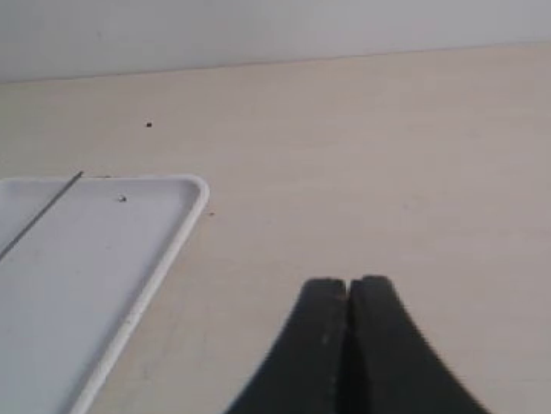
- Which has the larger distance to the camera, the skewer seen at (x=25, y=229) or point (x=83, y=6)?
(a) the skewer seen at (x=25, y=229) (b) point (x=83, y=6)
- b
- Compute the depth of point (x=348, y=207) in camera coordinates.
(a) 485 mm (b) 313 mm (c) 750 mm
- a
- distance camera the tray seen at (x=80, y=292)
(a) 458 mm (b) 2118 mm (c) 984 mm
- a
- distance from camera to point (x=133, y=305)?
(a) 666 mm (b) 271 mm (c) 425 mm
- c
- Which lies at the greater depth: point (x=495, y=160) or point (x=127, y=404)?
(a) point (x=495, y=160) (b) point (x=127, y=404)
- a
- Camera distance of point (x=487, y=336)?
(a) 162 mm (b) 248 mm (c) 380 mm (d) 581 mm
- c
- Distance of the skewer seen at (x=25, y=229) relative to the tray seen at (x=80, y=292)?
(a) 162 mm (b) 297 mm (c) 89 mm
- c
